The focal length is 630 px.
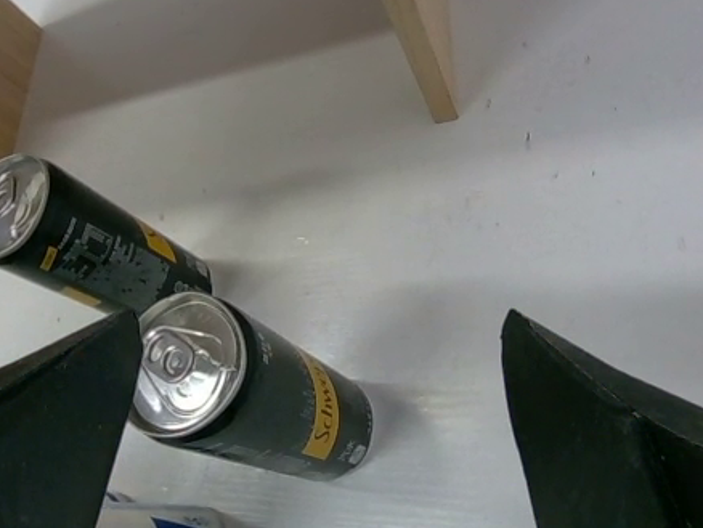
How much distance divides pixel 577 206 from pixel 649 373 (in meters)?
0.096

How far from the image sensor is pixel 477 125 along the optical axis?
1.266 feet

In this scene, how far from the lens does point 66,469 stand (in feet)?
0.367

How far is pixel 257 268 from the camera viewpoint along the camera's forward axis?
15.95 inches

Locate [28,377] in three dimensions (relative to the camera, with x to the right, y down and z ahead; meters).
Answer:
(-0.053, 0.019, 0.101)

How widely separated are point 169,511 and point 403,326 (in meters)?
0.156

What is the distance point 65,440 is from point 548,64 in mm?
355

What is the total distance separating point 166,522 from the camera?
306 millimetres

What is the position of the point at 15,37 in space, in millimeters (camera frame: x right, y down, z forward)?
(-303, -204, 555)

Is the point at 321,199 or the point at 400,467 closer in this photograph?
the point at 400,467

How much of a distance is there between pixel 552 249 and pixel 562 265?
0.035ft

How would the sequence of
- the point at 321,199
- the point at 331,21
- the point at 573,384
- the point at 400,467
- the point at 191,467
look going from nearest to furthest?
the point at 573,384
the point at 400,467
the point at 191,467
the point at 321,199
the point at 331,21

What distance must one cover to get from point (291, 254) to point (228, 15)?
227mm

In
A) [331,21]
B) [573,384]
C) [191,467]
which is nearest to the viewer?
[573,384]

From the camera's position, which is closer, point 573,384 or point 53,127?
point 573,384

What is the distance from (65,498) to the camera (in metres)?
0.111

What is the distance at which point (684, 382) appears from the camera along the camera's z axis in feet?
0.979

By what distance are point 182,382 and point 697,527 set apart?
0.601 feet

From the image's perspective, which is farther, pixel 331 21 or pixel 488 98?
pixel 331 21

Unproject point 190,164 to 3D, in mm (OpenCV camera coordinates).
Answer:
(-118, -73, 458)

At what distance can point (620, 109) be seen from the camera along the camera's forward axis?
0.356 metres

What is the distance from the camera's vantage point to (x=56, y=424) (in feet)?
0.354

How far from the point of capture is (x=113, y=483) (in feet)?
1.276
